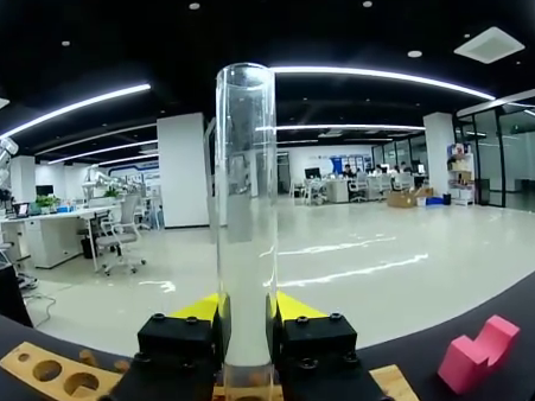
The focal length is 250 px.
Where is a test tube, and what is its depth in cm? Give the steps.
Location: (244, 96)
Endpoints: (217, 246), (275, 246)
Size in pixels = 275 − 217 = 58 px
Real size ≈ 2.1 cm
Depth = focal length × real size ÷ size in pixels = 250 × 2.1 ÷ 58 = 9.1 cm
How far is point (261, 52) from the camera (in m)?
3.033
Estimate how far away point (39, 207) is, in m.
2.754
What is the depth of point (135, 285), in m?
2.245
